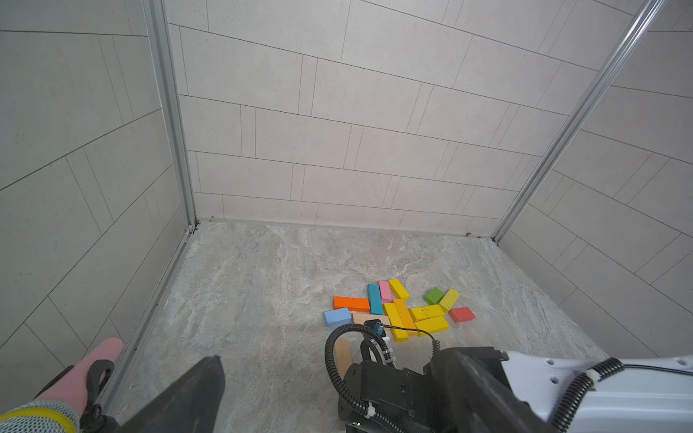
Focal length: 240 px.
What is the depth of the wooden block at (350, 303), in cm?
58.0
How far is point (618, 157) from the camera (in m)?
0.69
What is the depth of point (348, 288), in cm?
61.6
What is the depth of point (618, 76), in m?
0.70
